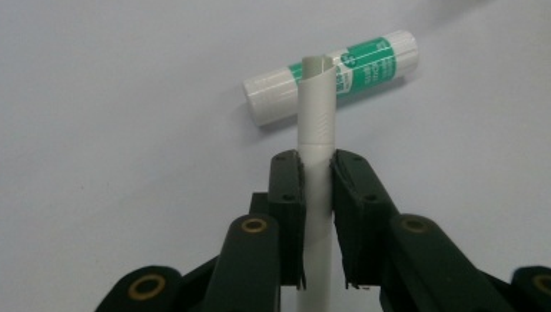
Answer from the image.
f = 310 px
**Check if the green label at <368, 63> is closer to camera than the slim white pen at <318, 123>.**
no

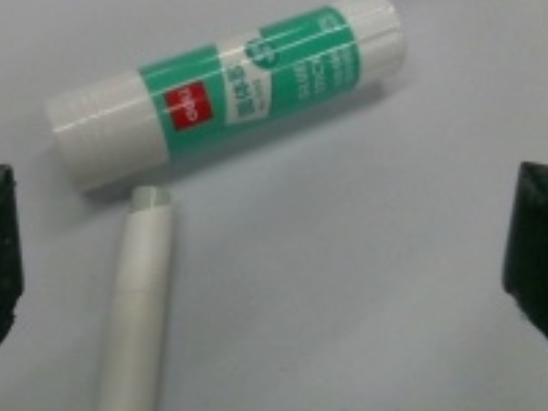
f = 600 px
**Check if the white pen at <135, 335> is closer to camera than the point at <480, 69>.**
yes

